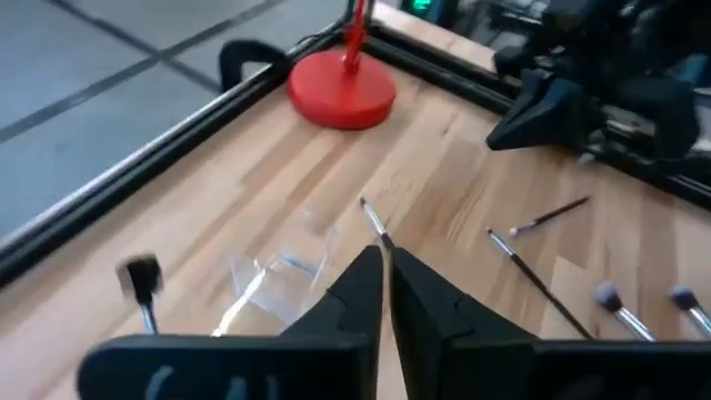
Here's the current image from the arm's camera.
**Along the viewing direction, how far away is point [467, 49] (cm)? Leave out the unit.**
63.0

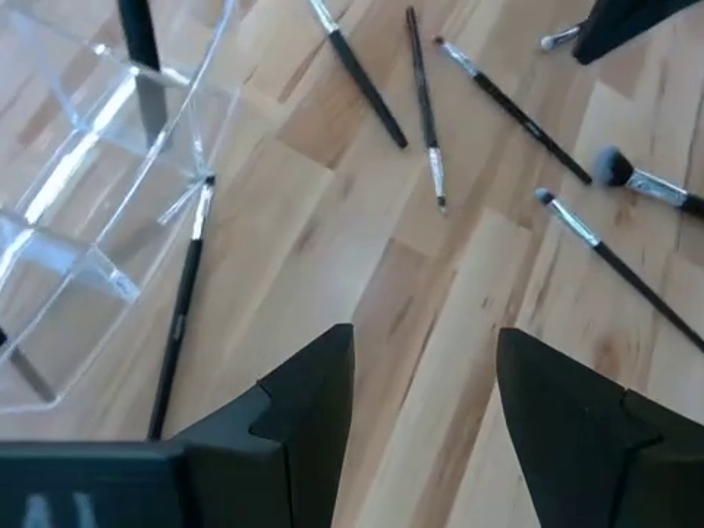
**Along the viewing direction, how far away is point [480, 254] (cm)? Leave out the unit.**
27.5

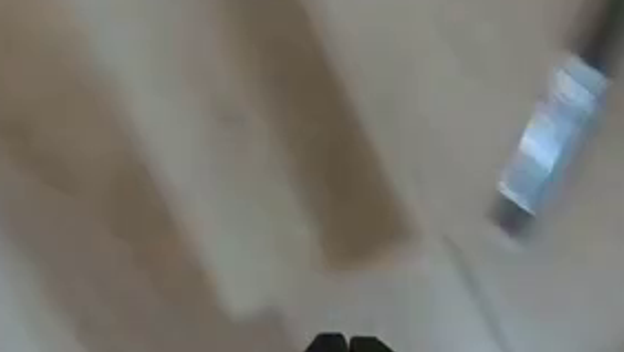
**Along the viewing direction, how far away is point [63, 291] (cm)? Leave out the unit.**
15.4

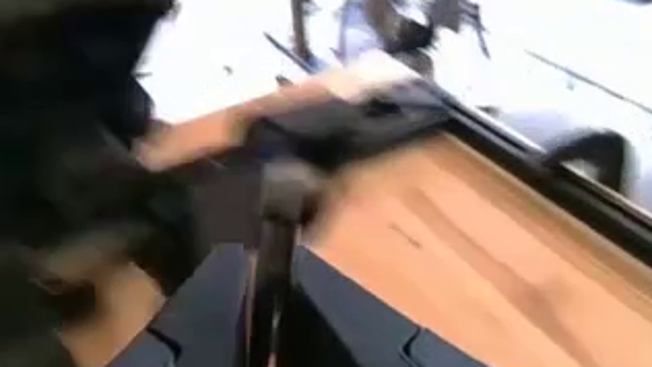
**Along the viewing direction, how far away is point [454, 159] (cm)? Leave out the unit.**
59.8

